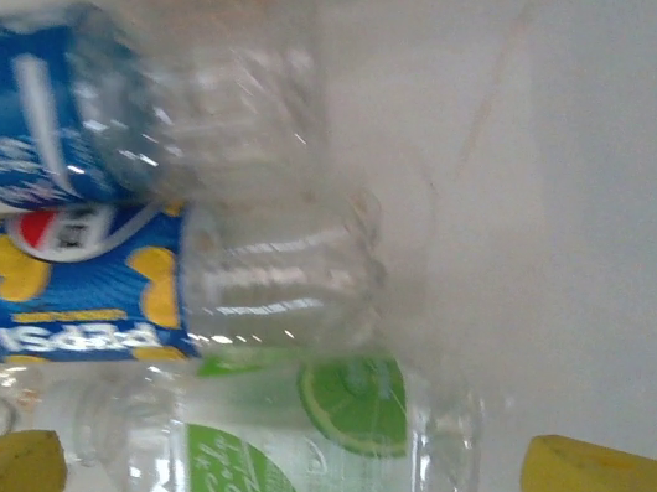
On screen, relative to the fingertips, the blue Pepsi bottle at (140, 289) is higher.
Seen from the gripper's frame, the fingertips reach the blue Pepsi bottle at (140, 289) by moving 4.7 cm left, 0.3 cm up and 6.3 cm forward.
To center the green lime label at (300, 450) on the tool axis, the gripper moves 0.3 cm right and 4.6 cm down.
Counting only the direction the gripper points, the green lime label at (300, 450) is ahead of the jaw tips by 4.7 cm.
